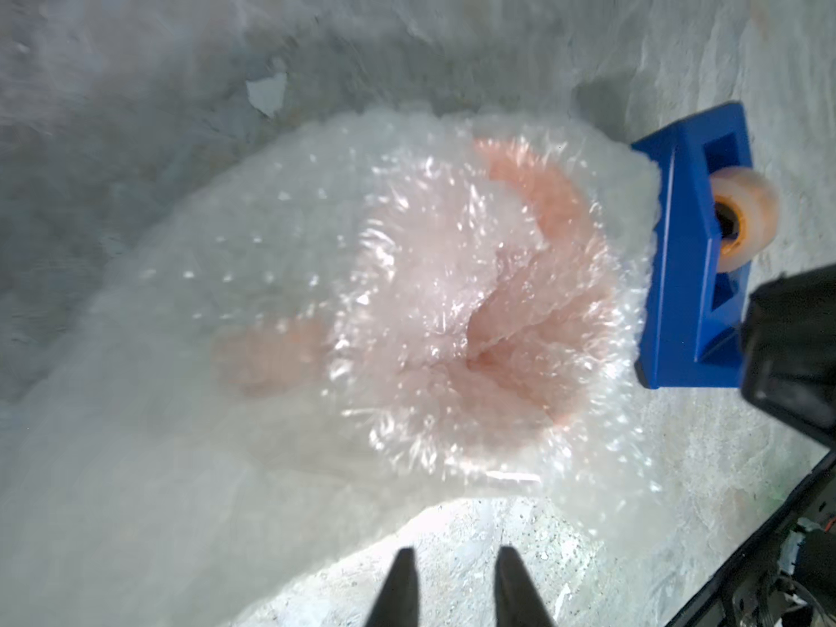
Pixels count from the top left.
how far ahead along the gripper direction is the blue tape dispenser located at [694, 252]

14.6 cm

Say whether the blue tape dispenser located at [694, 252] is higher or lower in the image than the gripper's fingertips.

higher

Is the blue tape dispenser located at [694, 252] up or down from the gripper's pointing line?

up

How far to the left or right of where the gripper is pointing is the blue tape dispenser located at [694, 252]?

13.2 cm right

